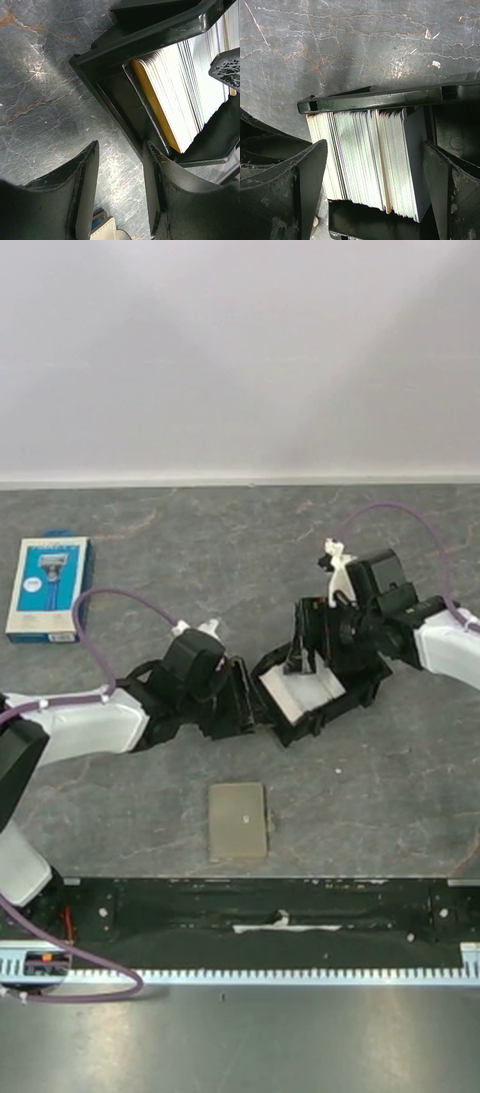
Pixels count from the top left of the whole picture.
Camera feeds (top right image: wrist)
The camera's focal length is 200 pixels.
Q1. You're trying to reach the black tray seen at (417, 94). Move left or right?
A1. right

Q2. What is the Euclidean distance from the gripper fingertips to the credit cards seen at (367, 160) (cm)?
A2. 1.7 centimeters

